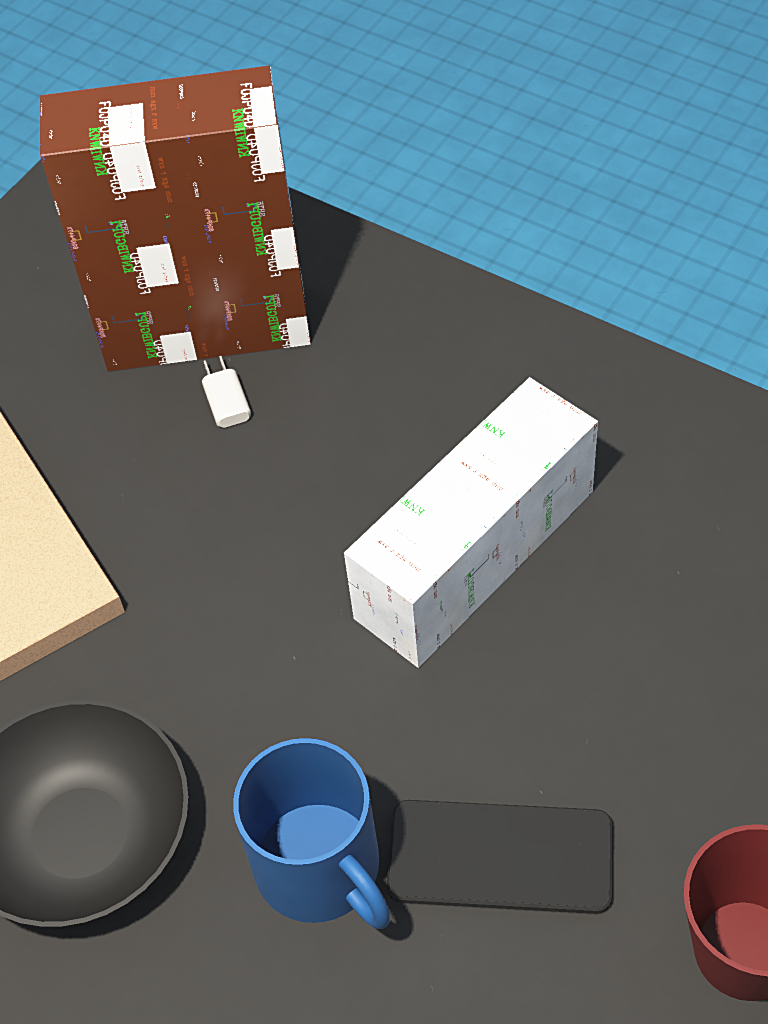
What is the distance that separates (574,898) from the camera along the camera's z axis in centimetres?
103.4

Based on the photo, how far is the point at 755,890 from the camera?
1.02 metres

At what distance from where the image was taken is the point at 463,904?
40.92 inches

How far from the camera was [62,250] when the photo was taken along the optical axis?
1383 millimetres

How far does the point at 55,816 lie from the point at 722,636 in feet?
1.52

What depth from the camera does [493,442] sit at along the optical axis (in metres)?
1.14

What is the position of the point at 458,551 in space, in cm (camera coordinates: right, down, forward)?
(4.9, 2.6, 108.9)

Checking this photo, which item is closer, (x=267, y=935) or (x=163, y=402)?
(x=267, y=935)

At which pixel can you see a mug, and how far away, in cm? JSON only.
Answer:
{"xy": [307, 822], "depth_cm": 107.8}

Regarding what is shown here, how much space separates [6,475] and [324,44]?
4.662 feet

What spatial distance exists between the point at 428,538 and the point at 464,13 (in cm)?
158.9

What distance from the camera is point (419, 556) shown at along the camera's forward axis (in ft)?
3.57

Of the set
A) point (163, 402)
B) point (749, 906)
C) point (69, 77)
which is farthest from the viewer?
point (69, 77)

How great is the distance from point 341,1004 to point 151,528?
1.257ft

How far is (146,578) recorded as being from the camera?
119.6cm

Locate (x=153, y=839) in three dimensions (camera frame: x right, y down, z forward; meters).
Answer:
(-0.148, 0.211, 1.070)

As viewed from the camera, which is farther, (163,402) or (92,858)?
(163,402)

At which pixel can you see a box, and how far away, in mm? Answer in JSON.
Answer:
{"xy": [472, 521], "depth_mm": 1102}

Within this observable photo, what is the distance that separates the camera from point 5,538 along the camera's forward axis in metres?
1.20
